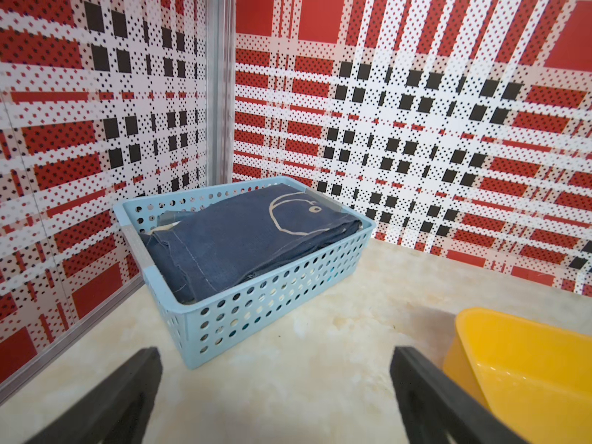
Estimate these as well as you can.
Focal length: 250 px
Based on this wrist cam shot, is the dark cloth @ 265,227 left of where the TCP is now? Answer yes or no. yes
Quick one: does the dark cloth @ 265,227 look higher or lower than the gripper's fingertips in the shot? higher
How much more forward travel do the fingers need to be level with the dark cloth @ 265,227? approx. 8.5 inches
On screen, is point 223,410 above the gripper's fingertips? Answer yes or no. no
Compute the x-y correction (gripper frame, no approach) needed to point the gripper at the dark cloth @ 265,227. left: 0.5 inches; down: 2.5 inches
